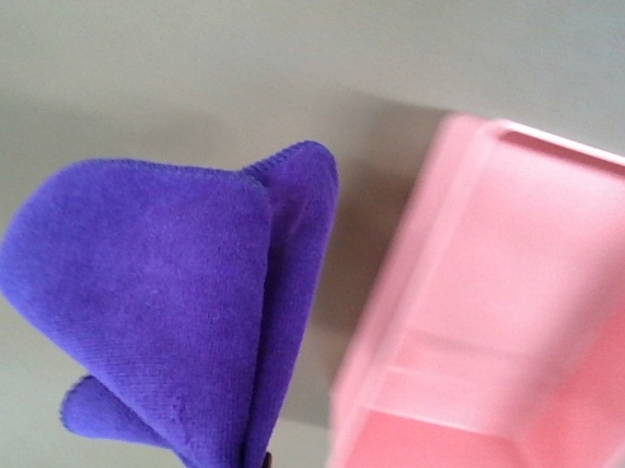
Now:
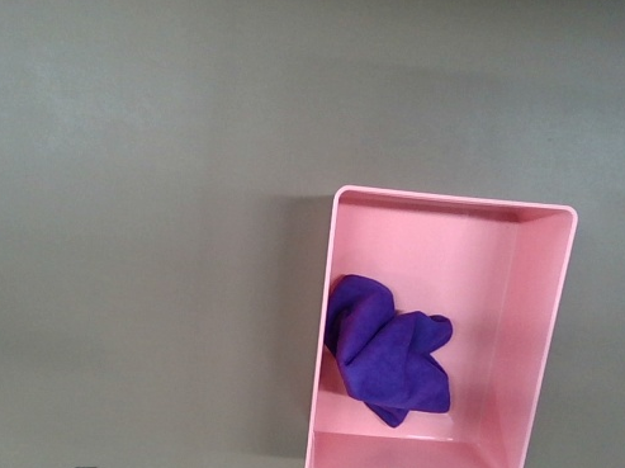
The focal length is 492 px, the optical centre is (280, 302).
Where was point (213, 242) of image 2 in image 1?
[256, 147]
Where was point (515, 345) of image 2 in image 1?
[622, 359]
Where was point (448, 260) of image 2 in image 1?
[572, 232]
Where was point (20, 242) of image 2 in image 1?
out of view
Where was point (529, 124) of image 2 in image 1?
out of view
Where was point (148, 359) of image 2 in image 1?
hidden
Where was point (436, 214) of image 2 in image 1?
[583, 167]
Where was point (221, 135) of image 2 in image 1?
out of view
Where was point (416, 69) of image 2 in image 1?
out of view
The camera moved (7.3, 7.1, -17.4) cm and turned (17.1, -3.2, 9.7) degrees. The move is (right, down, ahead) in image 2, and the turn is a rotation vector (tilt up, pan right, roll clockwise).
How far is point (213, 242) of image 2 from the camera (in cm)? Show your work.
Same point in image 1: (256, 147)
Lens distortion: small
Corrected for the turn = (256, 147) rotated by (-17.1, 3.2, -9.7) degrees = (272, 302)
Shift in y = 302 − 242 = 60 px
Pixels from centre = 302 − 302 = 0 px
Depth = (focal length × move down − pixels from centre × move ahead) / shift = (492 × 7.1 − 0 × (-17.4)) / 60 = (3493.2 − 0) / 60 = 3493.2 / 60 = 58.2 cm
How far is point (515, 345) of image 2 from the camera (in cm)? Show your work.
Same point in image 1: (622, 359)
Lens distortion: small
Corrected for the turn = (622, 359) rotated by (-17.1, 3.2, -9.7) degrees = (708, 453)
Shift in x = 708 − 515 = 193 px
Pixels from centre = 708 − 280 = 428 px
Depth = (focal length × move right − pixels from centre × move ahead) / shift = (492 × 7.3 − 428 × (-17.4)) / 193 = (3591.6 − (-7447.2)) / 193 = 11038.8 / 193 = 57.2 cm
